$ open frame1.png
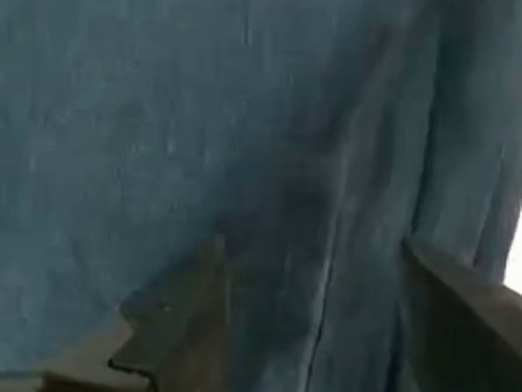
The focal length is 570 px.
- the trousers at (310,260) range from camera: 13.2 cm.
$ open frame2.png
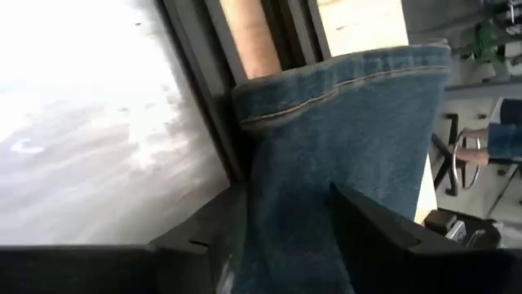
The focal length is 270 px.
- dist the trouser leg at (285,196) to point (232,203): 3.2 cm.
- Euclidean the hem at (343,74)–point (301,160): 3.9 cm.
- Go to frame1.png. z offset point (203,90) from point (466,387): 4.3 cm.
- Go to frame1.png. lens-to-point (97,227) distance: 12.5 cm.
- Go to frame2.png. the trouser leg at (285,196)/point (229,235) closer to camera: Point (229,235).
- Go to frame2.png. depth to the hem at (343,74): 10.7 cm.
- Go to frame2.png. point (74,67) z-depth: 9.5 cm.
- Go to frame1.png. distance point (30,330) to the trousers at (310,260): 6.3 cm.
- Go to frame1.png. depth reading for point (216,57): 12.4 cm.
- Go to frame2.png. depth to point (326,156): 11.1 cm.
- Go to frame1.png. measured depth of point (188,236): 12.8 cm.
